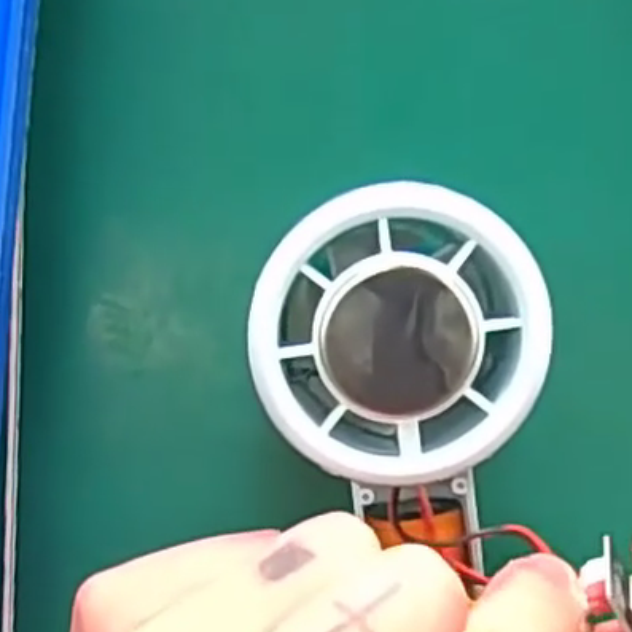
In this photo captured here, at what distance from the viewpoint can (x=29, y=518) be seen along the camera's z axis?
25.8 centimetres

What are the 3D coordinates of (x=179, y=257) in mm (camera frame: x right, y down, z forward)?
(-36, -15, 265)

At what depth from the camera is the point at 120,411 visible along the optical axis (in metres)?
0.26

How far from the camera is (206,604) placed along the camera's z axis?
177 millimetres

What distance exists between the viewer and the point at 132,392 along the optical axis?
0.852 ft

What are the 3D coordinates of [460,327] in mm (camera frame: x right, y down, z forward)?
(27, 3, 198)

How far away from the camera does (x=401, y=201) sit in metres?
0.20

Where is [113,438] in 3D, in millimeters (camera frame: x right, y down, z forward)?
(-53, 32, 260)

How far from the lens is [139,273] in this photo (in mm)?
262

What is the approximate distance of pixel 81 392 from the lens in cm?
25.9

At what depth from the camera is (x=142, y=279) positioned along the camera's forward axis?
0.26m

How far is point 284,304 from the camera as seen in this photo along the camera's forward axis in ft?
0.66
